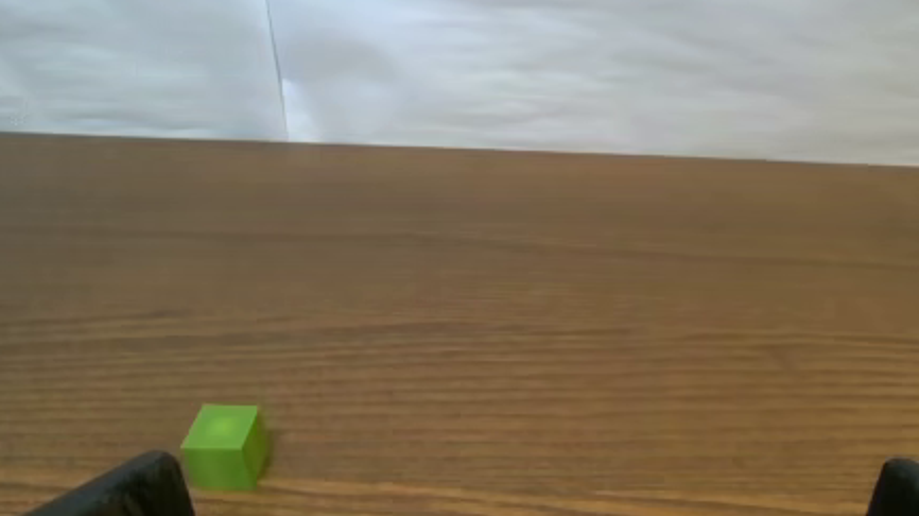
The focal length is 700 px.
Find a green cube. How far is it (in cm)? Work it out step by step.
Position in the image: (223, 451)
Edges: (181, 448), (268, 448)
Span in pixels = 268 - 181 = 87 px
True span ≈ 3.6 cm
Depth = focal length * true span / span in pixels = 700 * 3.6 / 87 = 29.0 cm
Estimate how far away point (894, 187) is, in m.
0.587
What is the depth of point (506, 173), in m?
0.592
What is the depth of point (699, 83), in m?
0.593
